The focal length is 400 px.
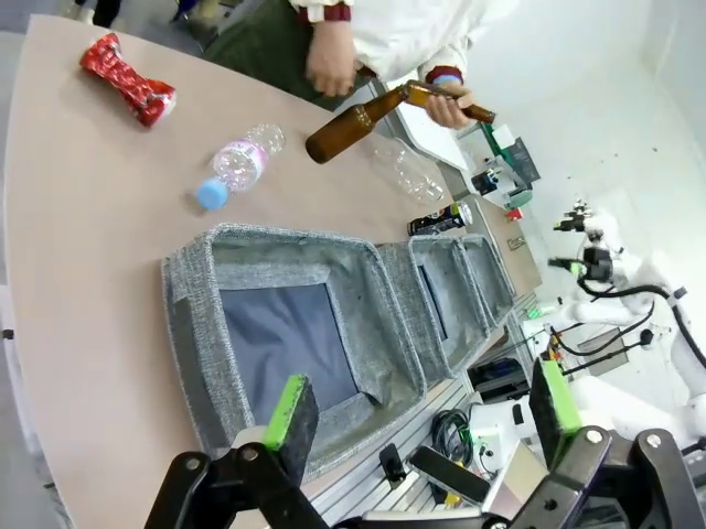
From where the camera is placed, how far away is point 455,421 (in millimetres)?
928

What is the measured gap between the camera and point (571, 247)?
9.572ft

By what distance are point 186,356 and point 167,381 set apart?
0.099 ft

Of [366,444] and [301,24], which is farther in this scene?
[301,24]

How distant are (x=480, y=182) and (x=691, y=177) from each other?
2054mm

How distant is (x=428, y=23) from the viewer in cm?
69.1

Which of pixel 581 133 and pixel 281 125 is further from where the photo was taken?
pixel 581 133

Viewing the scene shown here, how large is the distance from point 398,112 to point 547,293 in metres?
2.246

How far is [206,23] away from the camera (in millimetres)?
1676

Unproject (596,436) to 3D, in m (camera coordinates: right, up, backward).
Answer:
(0.061, -0.042, -0.081)

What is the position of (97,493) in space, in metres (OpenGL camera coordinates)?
(-0.191, -0.167, -0.222)

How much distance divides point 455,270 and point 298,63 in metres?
0.535

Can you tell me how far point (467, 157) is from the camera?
2.148m

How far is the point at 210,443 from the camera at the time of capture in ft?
1.000

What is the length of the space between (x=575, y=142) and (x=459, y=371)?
3099mm

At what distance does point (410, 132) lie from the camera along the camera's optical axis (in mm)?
1223

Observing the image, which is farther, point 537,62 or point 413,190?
point 537,62

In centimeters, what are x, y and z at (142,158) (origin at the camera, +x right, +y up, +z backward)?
(-22.5, 12.0, -37.6)

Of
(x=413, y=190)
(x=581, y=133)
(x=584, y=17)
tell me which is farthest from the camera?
(x=581, y=133)

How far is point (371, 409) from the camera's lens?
502 mm

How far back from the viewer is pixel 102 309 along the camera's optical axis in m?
0.289

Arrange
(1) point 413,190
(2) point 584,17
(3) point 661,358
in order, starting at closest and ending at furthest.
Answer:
(1) point 413,190 < (2) point 584,17 < (3) point 661,358

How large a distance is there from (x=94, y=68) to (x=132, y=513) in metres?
0.419
